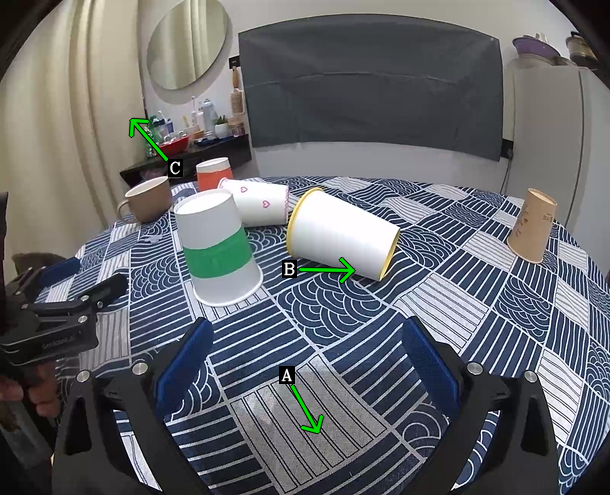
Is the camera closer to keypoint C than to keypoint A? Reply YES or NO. NO
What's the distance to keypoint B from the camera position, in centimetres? 21.0 cm
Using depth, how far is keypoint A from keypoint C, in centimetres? 147.5 cm
